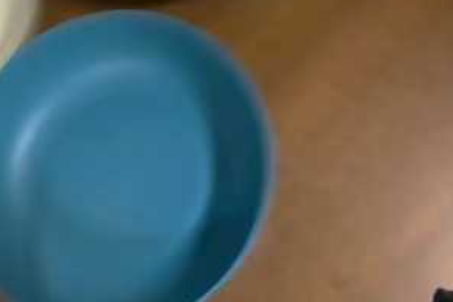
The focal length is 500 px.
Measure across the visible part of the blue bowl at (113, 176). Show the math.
Real size ≈ 20.6 cm
Edge pixels: (10, 300), (219, 45)
Size in the image = sqrt((219 - 10)^2 + (300 - 45)^2) = 330 px
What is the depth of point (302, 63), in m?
0.346
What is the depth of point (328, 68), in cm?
34.2
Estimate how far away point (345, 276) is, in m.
0.307
